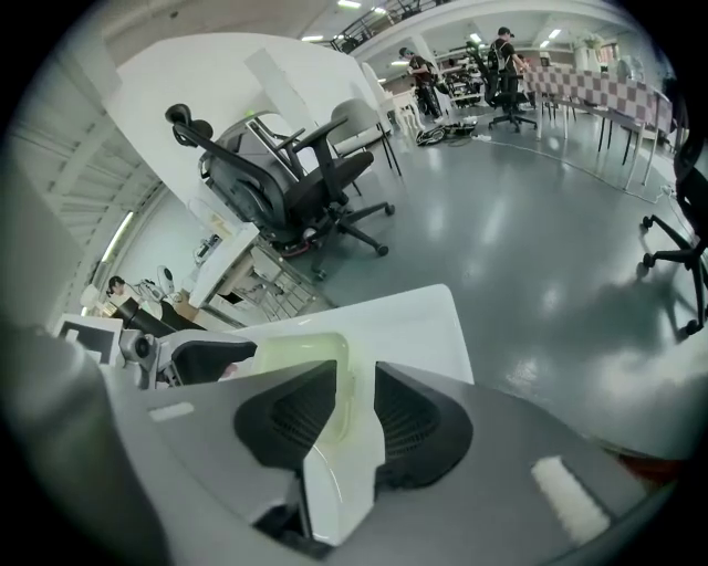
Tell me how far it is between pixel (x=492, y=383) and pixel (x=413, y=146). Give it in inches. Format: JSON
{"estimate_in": 101.9}
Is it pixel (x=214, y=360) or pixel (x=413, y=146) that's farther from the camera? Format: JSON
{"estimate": "pixel (x=413, y=146)"}
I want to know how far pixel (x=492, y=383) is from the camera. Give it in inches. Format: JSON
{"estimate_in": 14.3}
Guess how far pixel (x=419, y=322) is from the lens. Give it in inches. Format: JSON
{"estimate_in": 4.9}
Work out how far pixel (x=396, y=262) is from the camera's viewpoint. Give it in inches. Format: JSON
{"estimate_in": 31.2}
